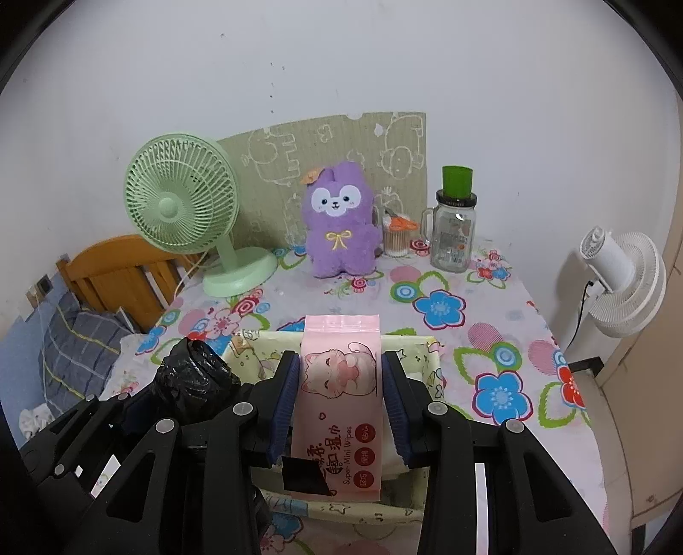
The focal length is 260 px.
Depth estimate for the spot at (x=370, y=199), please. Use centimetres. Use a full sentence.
The camera sees the spot at (x=370, y=199) at a depth of 46.7 cm.
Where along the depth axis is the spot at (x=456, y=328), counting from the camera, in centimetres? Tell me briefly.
The spot at (x=456, y=328) is at a depth of 35.0 cm.
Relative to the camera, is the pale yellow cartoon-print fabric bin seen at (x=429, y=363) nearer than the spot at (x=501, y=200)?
yes
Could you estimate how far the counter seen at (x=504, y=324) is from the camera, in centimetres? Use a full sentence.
The distance from the camera to the counter seen at (x=504, y=324) is 33.9 cm.
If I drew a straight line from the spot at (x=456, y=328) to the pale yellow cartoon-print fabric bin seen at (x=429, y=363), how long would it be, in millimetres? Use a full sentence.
distance from the spot at (x=456, y=328) to the pale yellow cartoon-print fabric bin seen at (x=429, y=363) is roughly 171 mm
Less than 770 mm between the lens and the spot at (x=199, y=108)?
yes
